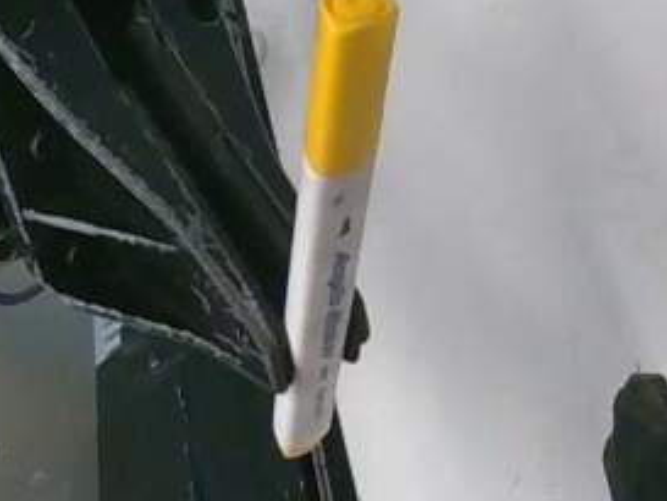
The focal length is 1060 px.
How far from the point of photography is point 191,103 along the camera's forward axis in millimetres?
224

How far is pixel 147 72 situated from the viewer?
22.7cm

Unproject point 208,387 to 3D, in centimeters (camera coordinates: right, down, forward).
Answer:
(-6.3, 6.9, 53.2)

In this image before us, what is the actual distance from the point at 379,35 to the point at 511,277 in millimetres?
296

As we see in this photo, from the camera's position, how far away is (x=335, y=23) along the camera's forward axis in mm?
155

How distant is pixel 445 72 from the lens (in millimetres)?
526

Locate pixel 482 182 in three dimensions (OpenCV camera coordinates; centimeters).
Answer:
(6.6, -3.1, 47.5)

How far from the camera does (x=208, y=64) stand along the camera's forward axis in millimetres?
227

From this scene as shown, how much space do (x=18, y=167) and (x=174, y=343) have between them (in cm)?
33.2

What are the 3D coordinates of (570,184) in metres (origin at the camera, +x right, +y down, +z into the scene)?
(0.099, -0.028, 0.445)

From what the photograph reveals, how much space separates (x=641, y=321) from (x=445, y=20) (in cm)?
21.5

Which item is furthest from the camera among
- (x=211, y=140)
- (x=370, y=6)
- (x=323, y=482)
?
(x=323, y=482)

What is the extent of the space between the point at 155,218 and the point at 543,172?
265 millimetres

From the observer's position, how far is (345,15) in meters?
0.155

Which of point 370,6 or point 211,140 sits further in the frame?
point 211,140

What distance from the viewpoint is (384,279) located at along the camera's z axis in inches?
19.20

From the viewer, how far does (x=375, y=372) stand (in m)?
0.465

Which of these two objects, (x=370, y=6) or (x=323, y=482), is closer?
(x=370, y=6)

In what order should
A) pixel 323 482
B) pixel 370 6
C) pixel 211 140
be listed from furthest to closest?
pixel 323 482 > pixel 211 140 > pixel 370 6

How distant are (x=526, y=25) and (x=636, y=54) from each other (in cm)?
6.6

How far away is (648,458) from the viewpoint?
13.3 centimetres

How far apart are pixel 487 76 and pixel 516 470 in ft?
0.649
